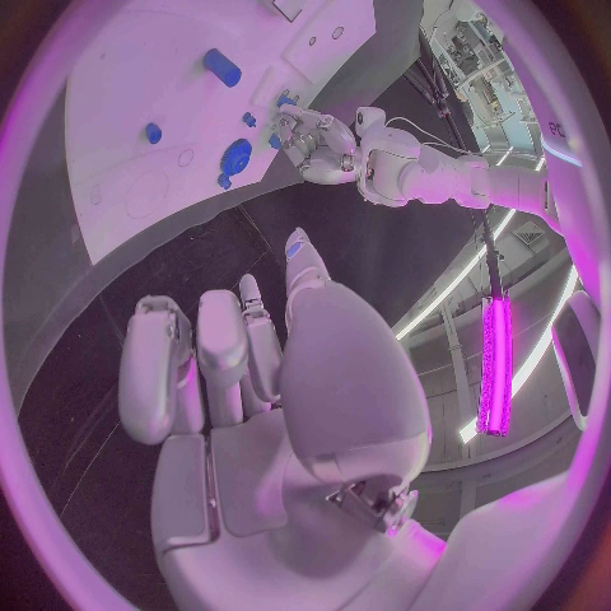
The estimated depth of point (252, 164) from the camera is 0.312 m.
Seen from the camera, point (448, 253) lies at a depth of 0.986 m.
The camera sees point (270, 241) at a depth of 1.019 m.
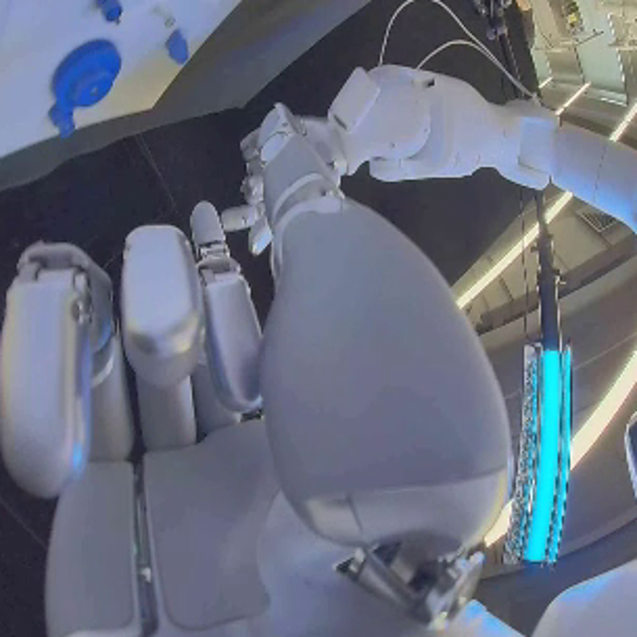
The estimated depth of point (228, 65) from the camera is 0.349 m.
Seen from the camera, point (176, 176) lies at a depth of 0.799 m.
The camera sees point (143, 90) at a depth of 0.235 m.
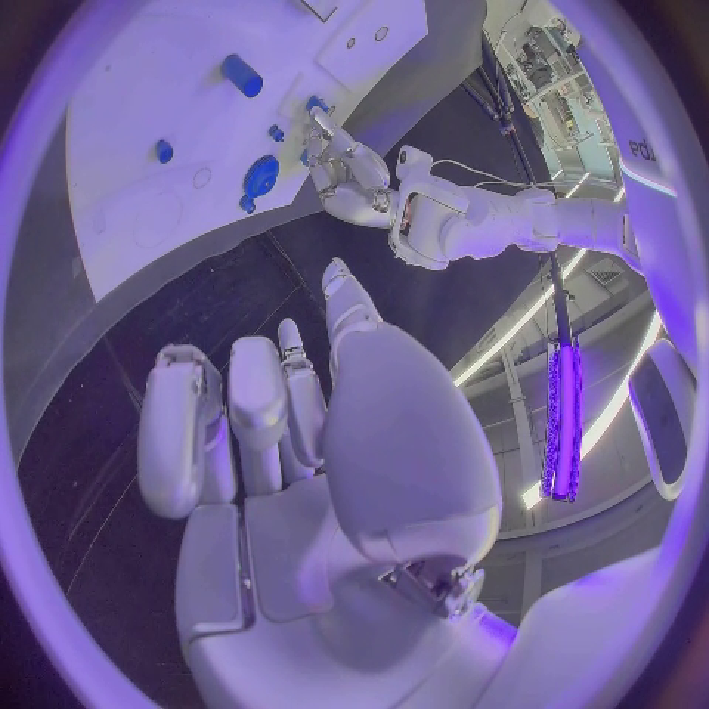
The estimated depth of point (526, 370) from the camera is 2.278 m.
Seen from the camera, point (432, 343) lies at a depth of 1.167 m.
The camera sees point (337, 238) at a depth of 0.941 m.
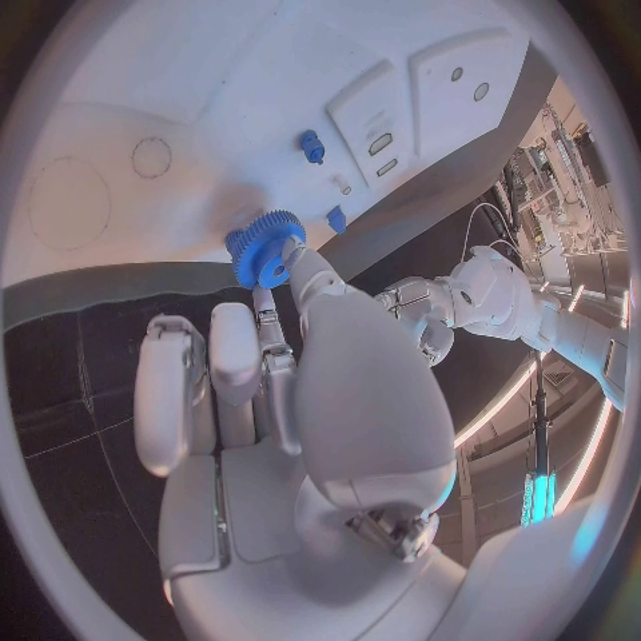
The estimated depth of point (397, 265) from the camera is 0.635 m.
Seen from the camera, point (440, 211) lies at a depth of 0.390 m.
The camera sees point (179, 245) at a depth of 0.127 m.
